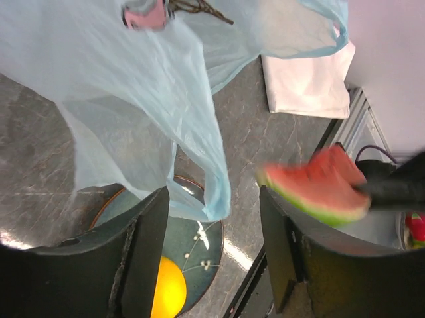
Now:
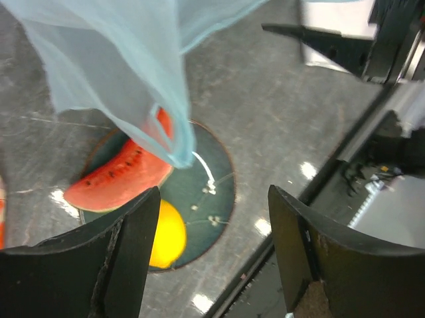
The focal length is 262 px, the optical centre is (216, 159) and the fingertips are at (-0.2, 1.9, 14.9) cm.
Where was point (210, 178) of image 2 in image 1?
[200, 225]
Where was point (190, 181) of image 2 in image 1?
[182, 232]
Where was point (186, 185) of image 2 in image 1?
[178, 235]
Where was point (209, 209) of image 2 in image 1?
[200, 254]
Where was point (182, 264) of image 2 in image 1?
[181, 313]
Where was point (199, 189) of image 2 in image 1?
[190, 237]
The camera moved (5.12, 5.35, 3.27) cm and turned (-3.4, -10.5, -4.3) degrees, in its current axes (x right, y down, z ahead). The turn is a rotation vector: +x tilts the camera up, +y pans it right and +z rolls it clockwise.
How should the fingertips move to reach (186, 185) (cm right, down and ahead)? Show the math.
In image 1: (178, 235)
Lens distortion: small
Corrected for the turn = (178, 235) rotated by (3.4, 10.5, 4.3) degrees = (222, 216)
Disparity in x = 222 - 186 = 36 px
Pixels from centre = 222 - 216 = 6 px
Depth = (focal length * move right - pixels from centre * move ahead) / disparity = (262 * 5.12 - 6 * 3.27) / 36 = (1341.44 - 19.62) / 36 = 1321.82 / 36 = 36.7 cm
Right of the camera = (x - centre x) * depth / focal length = (186 - 216) * 36.7 / 262 = -4.2 cm
Down from the camera = (y - centre y) * depth / focal length = (185 - 159) * 36.7 / 262 = 3.6 cm
Offset = (right, down, depth) - fingertips = (-4.2, 3.6, 36.7) - (-0.2, 1.9, 14.9) = (-4.0, 1.7, 21.8) cm
Between the fingers? no
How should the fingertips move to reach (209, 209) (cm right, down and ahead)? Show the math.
In image 1: (200, 254)
Lens distortion: small
Corrected for the turn = (200, 254) rotated by (3.4, 10.5, 4.3) degrees = (242, 237)
Disparity in x = 242 - 209 = 33 px
Pixels from centre = 242 - 216 = 26 px
Depth = (focal length * move right - pixels from centre * move ahead) / disparity = (262 * 5.12 - 26 * 3.27) / 33 = (1341.44 - 85.02) / 33 = 1256.42 / 33 = 38.1 cm
Right of the camera = (x - centre x) * depth / focal length = (209 - 216) * 38.1 / 262 = -1.0 cm
Down from the camera = (y - centre y) * depth / focal length = (209 - 159) * 38.1 / 262 = 7.3 cm
Offset = (right, down, depth) - fingertips = (-1.0, 7.3, 38.1) - (-0.2, 1.9, 14.9) = (-0.8, 5.4, 23.2) cm
Between the fingers? no
